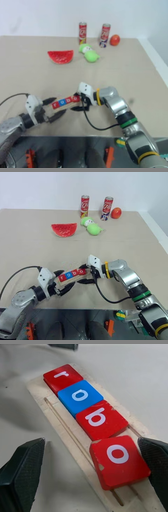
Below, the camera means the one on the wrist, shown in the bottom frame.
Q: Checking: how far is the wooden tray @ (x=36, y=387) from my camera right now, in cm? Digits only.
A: 13.9
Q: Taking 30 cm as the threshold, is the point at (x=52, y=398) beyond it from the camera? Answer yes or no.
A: no
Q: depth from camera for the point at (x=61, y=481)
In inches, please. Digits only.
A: 3.6
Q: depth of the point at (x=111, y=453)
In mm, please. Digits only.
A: 90
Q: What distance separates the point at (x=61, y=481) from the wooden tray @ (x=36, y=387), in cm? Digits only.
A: 9.6
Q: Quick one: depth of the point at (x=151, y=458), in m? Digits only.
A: 0.084
